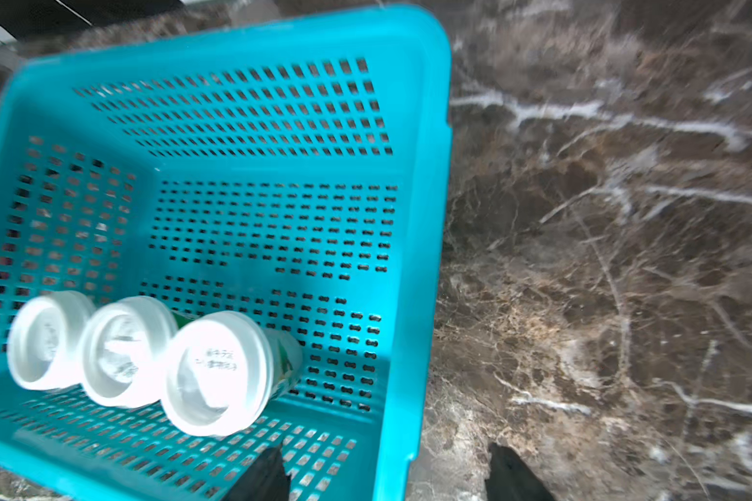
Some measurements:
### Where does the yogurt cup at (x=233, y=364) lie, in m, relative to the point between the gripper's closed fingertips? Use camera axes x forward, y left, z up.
0.109, 0.094, -0.003

